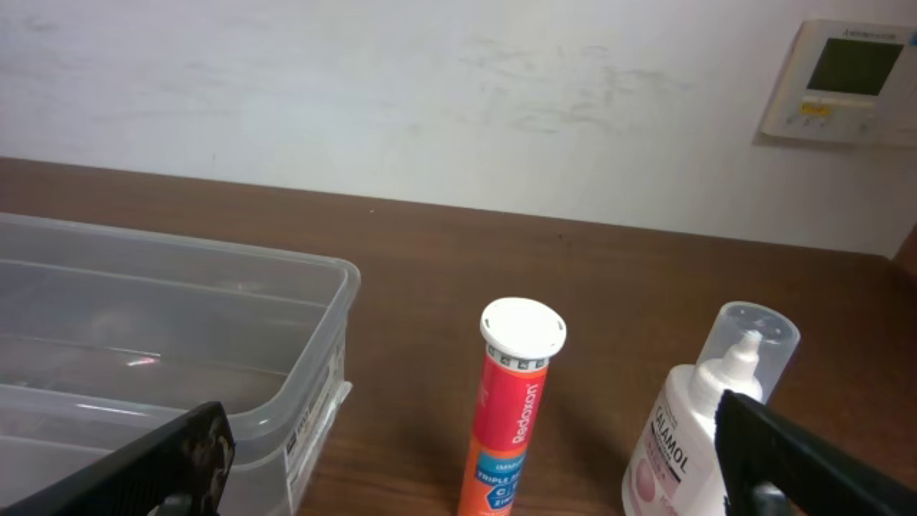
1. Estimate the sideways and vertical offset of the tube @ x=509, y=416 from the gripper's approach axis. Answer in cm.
right by 2.3 cm, down by 7.1 cm
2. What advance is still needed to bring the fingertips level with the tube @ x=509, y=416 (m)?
roughly 0.078 m
